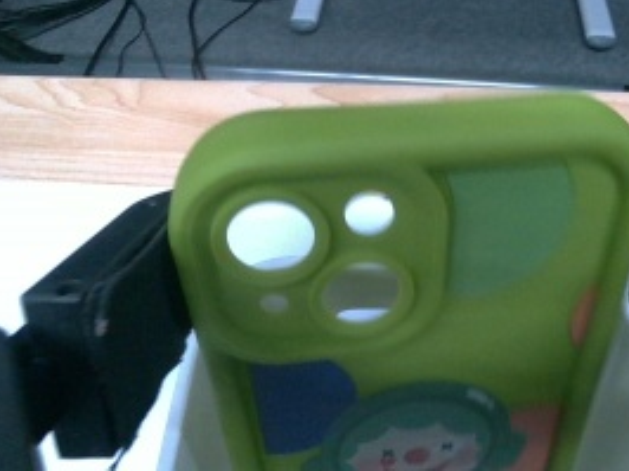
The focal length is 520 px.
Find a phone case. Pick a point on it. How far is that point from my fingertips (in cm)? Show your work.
Where the fingertips would meet: pixel (408, 215), depth ≈ 11.2 cm
Phone case: pixel (407, 240), depth ≈ 7.5 cm
Ahead = object depth − fingertip depth = 7.5 − 11.2 = -3.7 cm
Right of the fingertips ≈ -0.3 cm
Down from the fingertips ≈ 0.1 cm
Total distance = √(ahead² + right² + down²) = √((-3.7)² + (-0.3)² + 0.1²) = 3.7 cm
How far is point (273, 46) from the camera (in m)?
1.336
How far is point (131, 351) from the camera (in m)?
0.068
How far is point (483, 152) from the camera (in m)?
0.070
